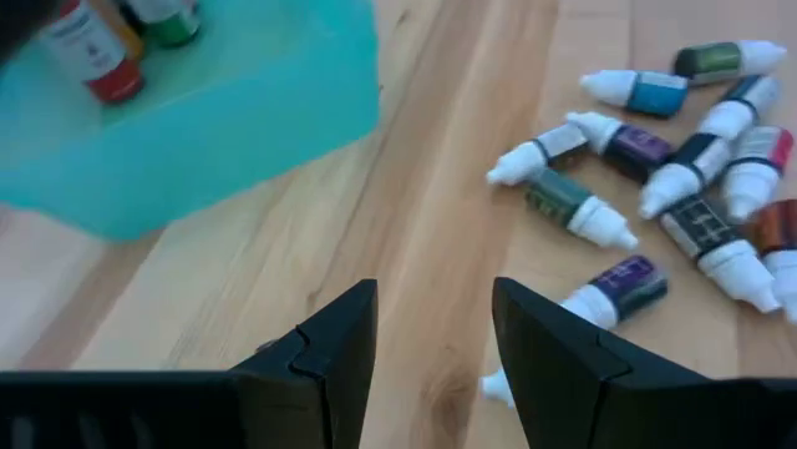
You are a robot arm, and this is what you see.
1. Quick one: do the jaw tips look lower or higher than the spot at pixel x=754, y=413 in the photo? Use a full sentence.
The jaw tips are higher in the photo.
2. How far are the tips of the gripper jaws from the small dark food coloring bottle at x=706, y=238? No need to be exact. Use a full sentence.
The Euclidean distance from the gripper fingertips to the small dark food coloring bottle at x=706, y=238 is 0.12 m.
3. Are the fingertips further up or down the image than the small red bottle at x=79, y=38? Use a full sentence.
The fingertips are further down in the image.
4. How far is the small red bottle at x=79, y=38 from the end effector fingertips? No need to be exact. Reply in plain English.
Distance from the fingertips to the small red bottle at x=79, y=38: 0.28 m.
